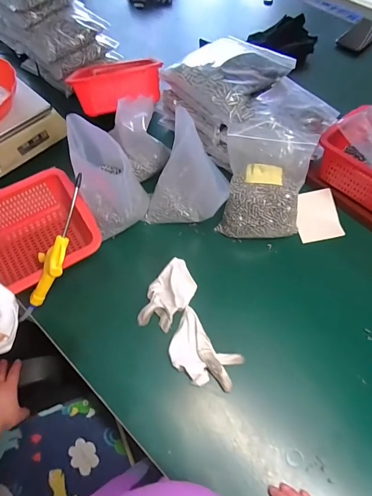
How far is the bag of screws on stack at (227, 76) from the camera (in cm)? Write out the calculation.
Opposite edges: (212, 125), (292, 58)
Physical size ≈ 21.0 cm
Size in the image = √((292 - 212)² + (125 - 58)²) = 104 px
Focal length ≈ 330 px
Depth = focal length × physical size / size in the image = 330 × 21.0 / 104 = 66.6 cm
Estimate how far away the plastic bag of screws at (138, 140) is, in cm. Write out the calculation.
Opposite edges: (124, 98), (152, 176)
Physical size ≈ 16.6 cm
Size in the image = √((152 - 124)² + (176 - 98)²) = 83 px
Depth = focal length × physical size / size in the image = 330 × 16.6 / 83 = 66.0 cm
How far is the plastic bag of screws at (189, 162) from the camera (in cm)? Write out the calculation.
Opposite edges: (183, 107), (150, 224)
Physical size ≈ 22.8 cm
Size in the image = √((183 - 150)² + (224 - 107)²) = 122 px
Depth = focal length × physical size / size in the image = 330 × 22.8 / 122 = 61.7 cm
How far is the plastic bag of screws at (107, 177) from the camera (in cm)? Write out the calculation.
Opposite edges: (71, 113), (128, 228)
Physical size ≈ 24.0 cm
Size in the image = √((128 - 71)² + (228 - 113)²) = 128 px
Depth = focal length × physical size / size in the image = 330 × 24.0 / 128 = 61.9 cm
